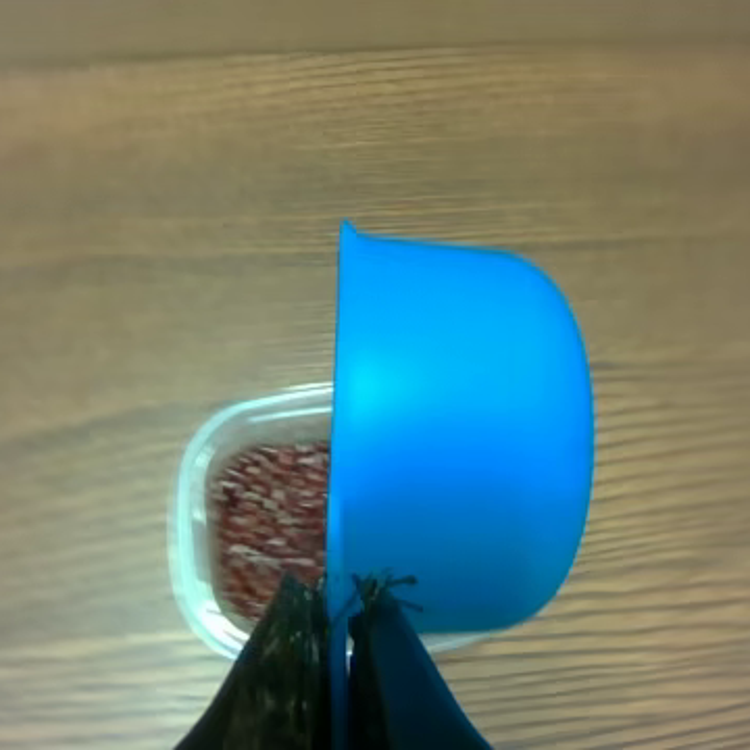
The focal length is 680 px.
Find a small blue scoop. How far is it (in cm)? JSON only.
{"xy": [461, 480], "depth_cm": 10.6}
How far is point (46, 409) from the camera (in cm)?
37.2
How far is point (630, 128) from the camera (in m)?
0.473
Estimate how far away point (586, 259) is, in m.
0.431
